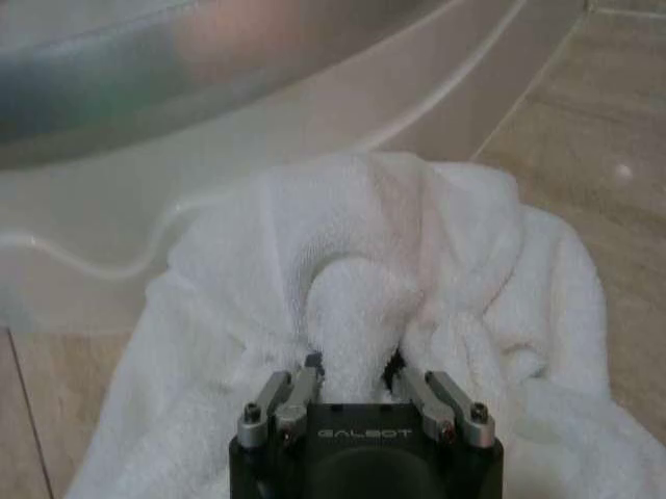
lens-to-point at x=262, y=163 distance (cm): 28.8
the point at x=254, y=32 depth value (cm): 24.1
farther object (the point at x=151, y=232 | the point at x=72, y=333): point at x=72, y=333
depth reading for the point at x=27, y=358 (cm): 34.4
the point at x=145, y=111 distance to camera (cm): 24.8
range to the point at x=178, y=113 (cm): 25.3
